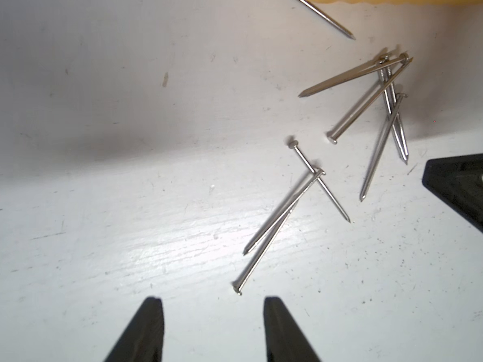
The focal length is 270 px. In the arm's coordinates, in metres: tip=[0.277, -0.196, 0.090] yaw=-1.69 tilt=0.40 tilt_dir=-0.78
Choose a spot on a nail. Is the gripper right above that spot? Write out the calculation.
Nail: at (292, 145)
Spot straight below the gripper: (185, 220)
Error right in the image ≈ 0.068 m
Error up in the image ≈ 0.042 m
Image right, in the arm's axes = (cos(yaw), sin(yaw)) = (cos(-1.69), sin(-1.69)) = (-0.119, -0.993)
Image up, in the arm's axes = (-sin(yaw), cos(yaw)) = (0.993, -0.119)
Move = error right * image right + error up * image up = 0.068 * (-0.119, -0.993) + 0.042 * (0.993, -0.119) = (0.034, -0.073) m
Target = tip + move = (0.277, -0.196) + (0.034, -0.073) = (0.311, -0.269) m
Length of the move = sqrt(0.034^2 + (-0.073)^2) = 0.081 m
Lined up (within 0.02 m)? 0.081 >= 0.02, so no
